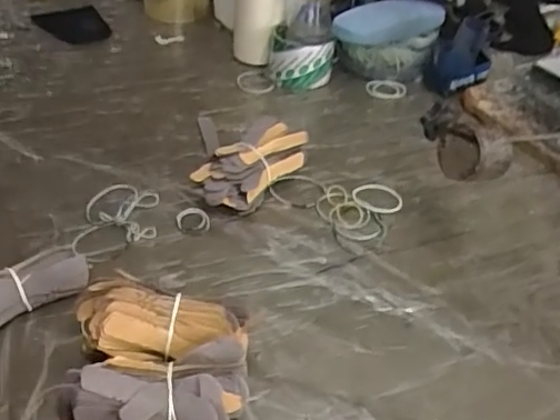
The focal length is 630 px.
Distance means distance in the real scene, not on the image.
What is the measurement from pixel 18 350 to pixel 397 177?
1.362 ft

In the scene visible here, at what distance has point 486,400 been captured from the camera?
0.476 metres

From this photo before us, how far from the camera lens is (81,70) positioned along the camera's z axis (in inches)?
31.42

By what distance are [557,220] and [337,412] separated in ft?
1.072

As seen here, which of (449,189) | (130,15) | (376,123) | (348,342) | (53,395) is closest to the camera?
(53,395)

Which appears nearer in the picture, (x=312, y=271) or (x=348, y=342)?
(x=348, y=342)

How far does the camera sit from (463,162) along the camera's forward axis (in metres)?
0.559

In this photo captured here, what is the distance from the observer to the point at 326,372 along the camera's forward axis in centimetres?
48.1

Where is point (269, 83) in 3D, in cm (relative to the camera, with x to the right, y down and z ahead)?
(-1.6, -16.5, 82.8)

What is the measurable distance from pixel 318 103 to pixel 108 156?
28.1cm

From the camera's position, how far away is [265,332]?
1.661 feet

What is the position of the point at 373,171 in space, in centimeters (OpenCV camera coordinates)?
(9.7, -4.2, 69.4)

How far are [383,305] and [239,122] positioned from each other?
0.309 metres

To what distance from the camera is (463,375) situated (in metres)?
0.493

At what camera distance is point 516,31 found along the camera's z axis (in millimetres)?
1019

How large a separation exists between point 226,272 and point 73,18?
1.858 feet

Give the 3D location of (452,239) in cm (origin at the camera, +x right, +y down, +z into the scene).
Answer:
(15.7, 2.7, 61.4)

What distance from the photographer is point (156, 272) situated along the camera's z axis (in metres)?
0.542

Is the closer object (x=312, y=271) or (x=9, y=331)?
(x=9, y=331)

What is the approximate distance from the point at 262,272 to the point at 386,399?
146 millimetres

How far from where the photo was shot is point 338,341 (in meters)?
0.505

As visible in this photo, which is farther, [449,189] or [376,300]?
[449,189]

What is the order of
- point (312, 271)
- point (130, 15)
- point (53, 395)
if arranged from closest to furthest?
1. point (53, 395)
2. point (312, 271)
3. point (130, 15)
